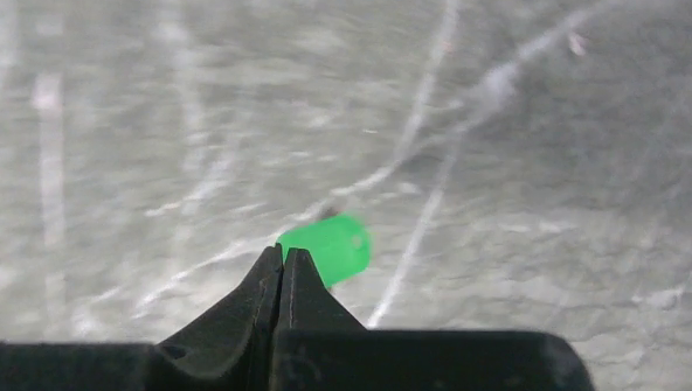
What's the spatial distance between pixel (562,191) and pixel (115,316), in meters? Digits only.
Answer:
0.236
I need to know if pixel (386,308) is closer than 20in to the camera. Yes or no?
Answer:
yes
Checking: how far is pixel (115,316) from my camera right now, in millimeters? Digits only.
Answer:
274
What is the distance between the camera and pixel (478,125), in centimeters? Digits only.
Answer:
21.3
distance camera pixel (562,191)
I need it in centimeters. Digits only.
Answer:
20.8
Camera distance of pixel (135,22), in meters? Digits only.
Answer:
0.247
